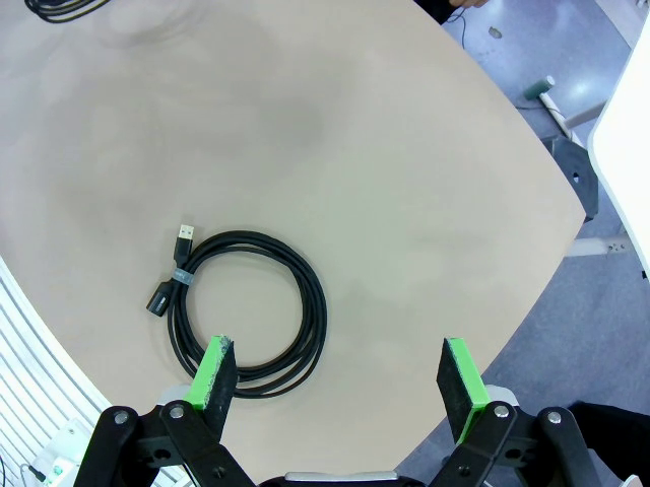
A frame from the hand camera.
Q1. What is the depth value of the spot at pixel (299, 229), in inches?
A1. 14.2

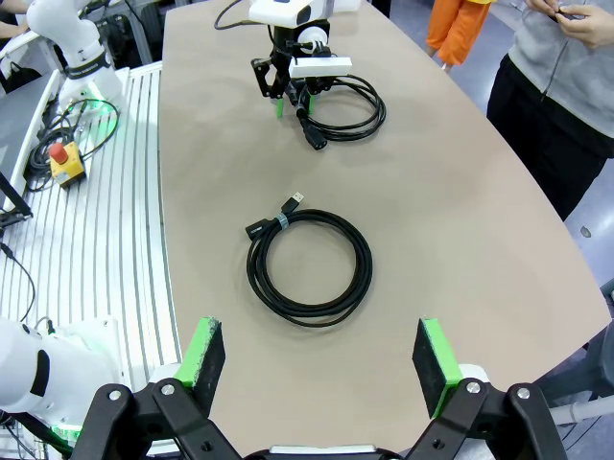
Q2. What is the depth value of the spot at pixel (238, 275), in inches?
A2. 16.5

